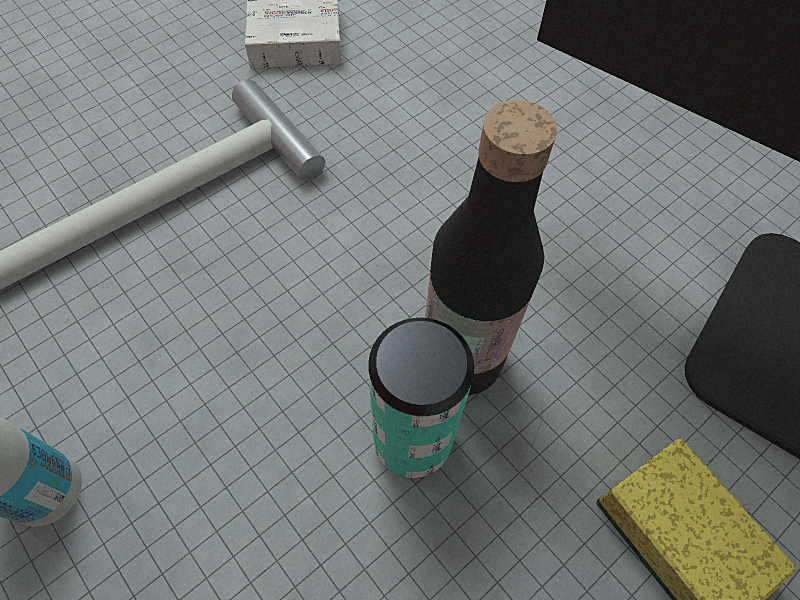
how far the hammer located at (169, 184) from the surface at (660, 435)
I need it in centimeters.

Roughly 41.4 cm.

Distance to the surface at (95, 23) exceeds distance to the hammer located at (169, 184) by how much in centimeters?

Roughly 12.5 cm.

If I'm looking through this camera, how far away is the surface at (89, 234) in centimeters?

Roughly 48.5 cm.

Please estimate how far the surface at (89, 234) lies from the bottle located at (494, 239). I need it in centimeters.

Roughly 34.1 cm.

